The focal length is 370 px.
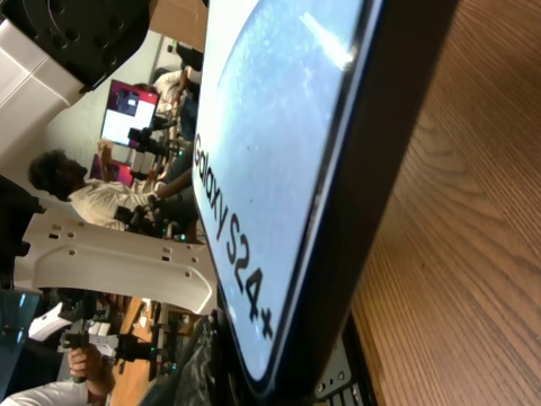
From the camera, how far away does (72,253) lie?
12.43 inches

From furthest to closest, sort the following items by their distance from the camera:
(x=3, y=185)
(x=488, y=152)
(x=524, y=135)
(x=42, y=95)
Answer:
(x=488, y=152) → (x=524, y=135) → (x=3, y=185) → (x=42, y=95)

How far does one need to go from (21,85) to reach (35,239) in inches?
5.84

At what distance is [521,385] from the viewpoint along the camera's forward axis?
0.910 feet

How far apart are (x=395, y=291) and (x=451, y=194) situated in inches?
4.64

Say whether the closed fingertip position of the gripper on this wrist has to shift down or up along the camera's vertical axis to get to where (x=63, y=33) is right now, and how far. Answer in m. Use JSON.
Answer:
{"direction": "up", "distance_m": 0.127}

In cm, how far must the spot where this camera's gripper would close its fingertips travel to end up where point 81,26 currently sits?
18.6

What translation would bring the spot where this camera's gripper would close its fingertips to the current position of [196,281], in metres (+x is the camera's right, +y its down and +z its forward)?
(-0.066, 0.044, 0.266)

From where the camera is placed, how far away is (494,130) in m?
0.353

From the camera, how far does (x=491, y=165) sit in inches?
13.60

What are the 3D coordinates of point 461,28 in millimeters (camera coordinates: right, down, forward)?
(213, -195, 423)

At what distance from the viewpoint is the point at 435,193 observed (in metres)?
0.395

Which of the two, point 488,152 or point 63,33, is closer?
point 63,33

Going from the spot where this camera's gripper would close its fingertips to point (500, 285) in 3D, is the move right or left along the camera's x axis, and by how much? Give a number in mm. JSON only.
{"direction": "right", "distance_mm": 194}

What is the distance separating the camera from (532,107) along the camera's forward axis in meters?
0.326

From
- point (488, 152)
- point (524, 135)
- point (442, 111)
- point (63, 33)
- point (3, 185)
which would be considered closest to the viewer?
point (63, 33)

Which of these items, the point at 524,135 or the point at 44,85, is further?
the point at 524,135

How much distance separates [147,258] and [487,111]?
35.6cm

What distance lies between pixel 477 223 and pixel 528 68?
0.474 feet

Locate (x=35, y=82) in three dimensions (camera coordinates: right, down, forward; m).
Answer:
(-0.141, -0.072, 0.208)

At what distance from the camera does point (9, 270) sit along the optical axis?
0.972 feet

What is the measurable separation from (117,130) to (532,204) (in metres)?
3.174

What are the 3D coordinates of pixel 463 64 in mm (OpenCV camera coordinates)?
(208, -149, 408)

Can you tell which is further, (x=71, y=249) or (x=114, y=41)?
(x=71, y=249)

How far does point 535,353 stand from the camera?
0.902ft

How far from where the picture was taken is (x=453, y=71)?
0.418 m

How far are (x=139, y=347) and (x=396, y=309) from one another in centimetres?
134.9
